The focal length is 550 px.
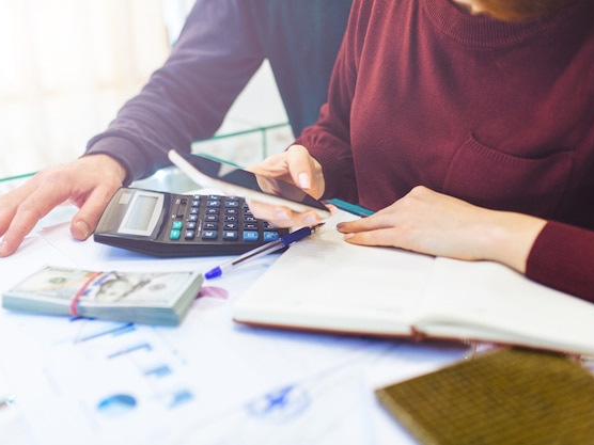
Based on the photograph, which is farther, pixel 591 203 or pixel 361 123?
pixel 361 123

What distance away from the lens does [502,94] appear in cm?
64

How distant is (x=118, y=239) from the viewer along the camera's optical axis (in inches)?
22.3

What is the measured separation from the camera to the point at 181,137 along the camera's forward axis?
1014 mm

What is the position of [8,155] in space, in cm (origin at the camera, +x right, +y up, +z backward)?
(-73, 17, -139)

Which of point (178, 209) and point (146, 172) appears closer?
point (178, 209)

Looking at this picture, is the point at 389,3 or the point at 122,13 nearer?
the point at 389,3

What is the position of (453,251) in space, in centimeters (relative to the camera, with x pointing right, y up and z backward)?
(14, -3, -51)

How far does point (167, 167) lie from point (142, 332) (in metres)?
0.48

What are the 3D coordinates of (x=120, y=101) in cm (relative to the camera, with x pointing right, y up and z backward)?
(-49, 33, -151)

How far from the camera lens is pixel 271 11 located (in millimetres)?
1047

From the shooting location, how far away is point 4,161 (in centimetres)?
139

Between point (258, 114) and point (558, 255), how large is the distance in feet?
4.19

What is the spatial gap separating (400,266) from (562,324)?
0.48ft

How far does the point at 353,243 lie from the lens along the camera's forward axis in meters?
0.56

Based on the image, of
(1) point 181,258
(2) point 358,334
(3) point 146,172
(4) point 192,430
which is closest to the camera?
(4) point 192,430

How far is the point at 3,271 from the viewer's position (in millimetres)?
563

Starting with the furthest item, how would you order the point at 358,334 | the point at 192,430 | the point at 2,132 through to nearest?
the point at 2,132 → the point at 358,334 → the point at 192,430

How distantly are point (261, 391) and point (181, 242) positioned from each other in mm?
243

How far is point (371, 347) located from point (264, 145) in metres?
0.65

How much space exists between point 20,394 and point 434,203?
0.41 m

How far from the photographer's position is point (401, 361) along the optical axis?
398 millimetres

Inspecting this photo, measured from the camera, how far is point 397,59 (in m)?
0.73
